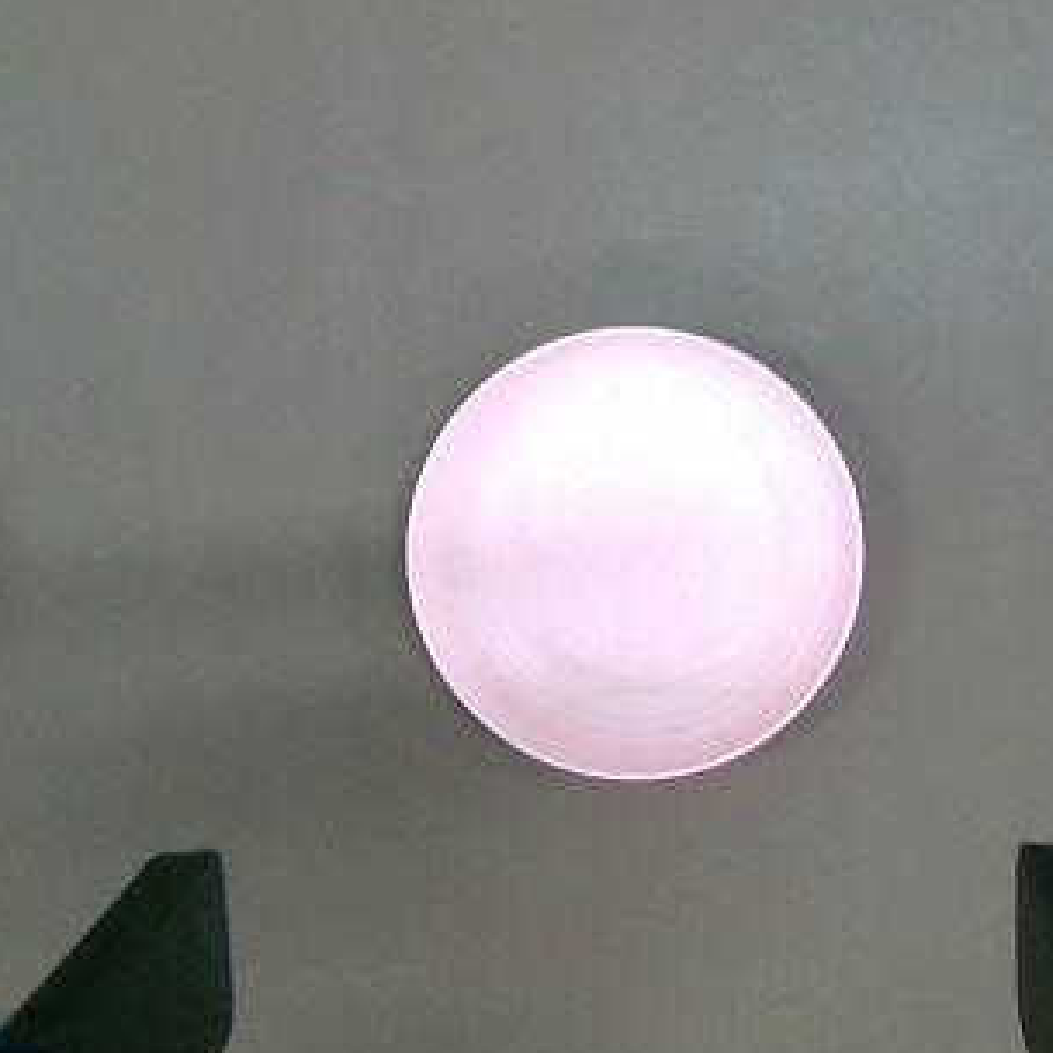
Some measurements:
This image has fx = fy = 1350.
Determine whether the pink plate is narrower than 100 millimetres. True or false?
False.
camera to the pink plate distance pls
590 millimetres.
